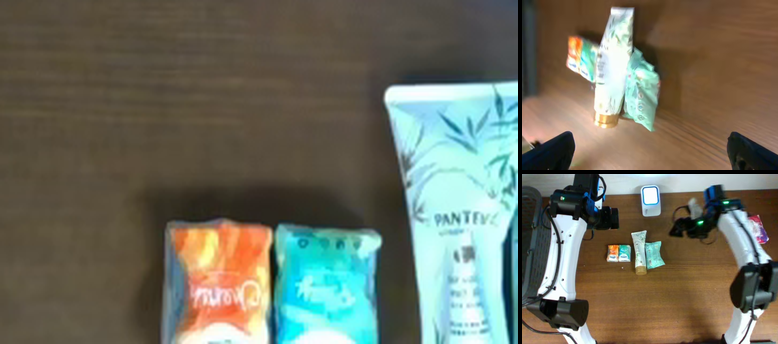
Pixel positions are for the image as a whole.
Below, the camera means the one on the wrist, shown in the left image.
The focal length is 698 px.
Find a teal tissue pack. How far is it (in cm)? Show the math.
Pixel: (328, 302)
Edges: (274, 303), (375, 306)
Apparent size = √((375 − 274)² + (306 − 303)²) = 101 px
Real size ≈ 4.7 cm
Distance = focal length × real size / apparent size = 698 × 4.7 / 101 = 32.5 cm
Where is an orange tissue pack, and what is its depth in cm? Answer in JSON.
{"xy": [219, 300], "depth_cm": 32.7}
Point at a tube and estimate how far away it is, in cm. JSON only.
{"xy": [474, 300], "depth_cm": 31.0}
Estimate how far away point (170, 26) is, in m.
0.350
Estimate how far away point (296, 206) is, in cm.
35.6
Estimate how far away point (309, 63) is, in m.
0.353
